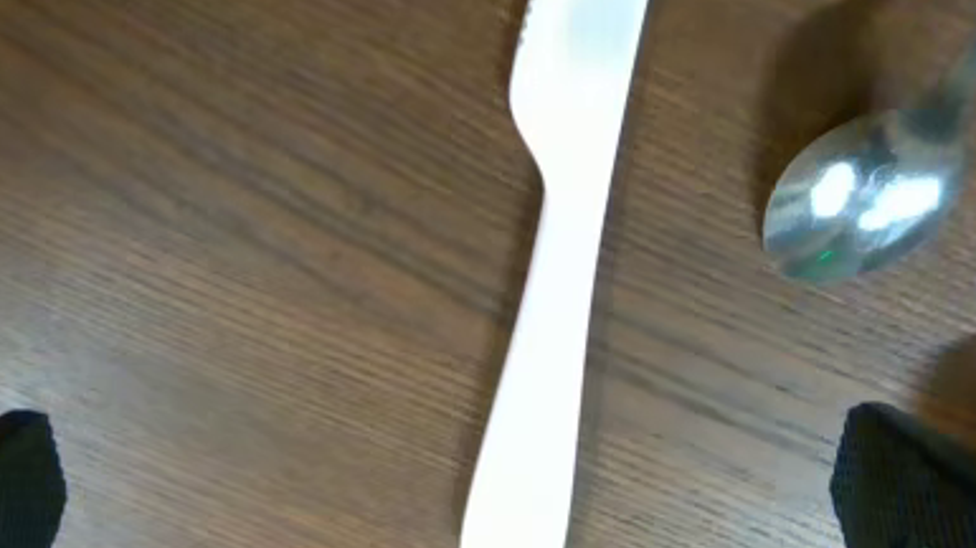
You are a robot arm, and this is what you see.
[INFO] the white plastic knife at 566,186 left-right relation to gripper: Right
[INFO] approach-axis distance from fingertips to the white plastic knife at 566,186: 0.08 m
